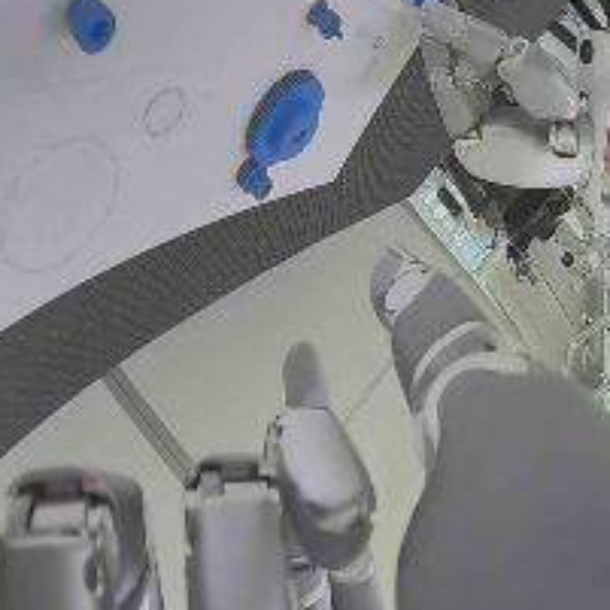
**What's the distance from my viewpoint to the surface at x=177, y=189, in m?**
The distance from the camera to the surface at x=177, y=189 is 0.267 meters.

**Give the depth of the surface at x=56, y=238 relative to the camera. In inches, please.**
In camera coordinates, the surface at x=56, y=238 has a depth of 8.0 inches.

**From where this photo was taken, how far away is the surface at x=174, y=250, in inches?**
In camera coordinates, the surface at x=174, y=250 has a depth of 12.6 inches.

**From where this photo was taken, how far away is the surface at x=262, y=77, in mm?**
Relative to the camera, the surface at x=262, y=77 sits at a depth of 252 millimeters.

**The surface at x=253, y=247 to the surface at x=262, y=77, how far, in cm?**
Measured in 3D, the distance from the surface at x=253, y=247 to the surface at x=262, y=77 is 19.9 centimeters.

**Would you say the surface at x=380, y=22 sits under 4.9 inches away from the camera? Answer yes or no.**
no

